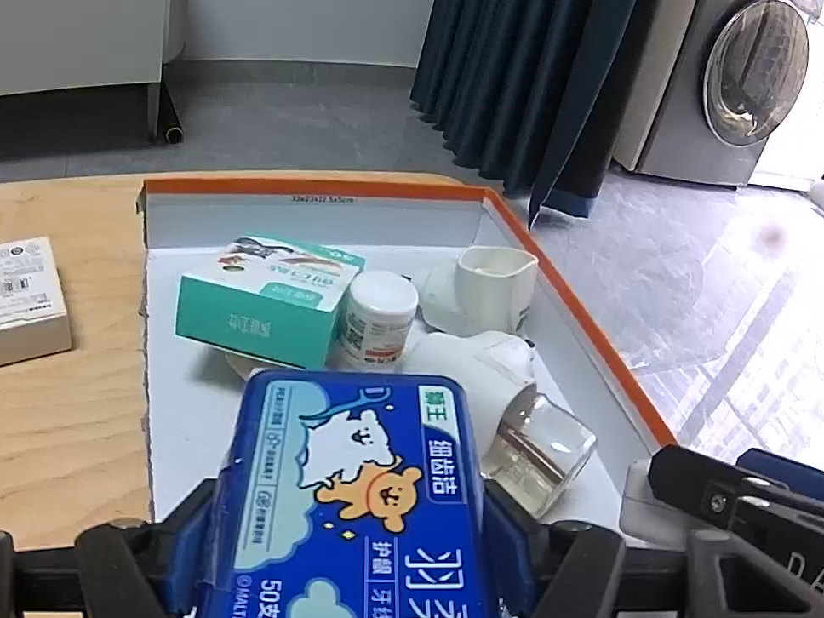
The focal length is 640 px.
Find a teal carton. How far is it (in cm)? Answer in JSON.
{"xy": [270, 296], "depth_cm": 27.0}
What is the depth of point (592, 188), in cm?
126.6
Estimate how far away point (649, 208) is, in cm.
154.1
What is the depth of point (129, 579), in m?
0.083
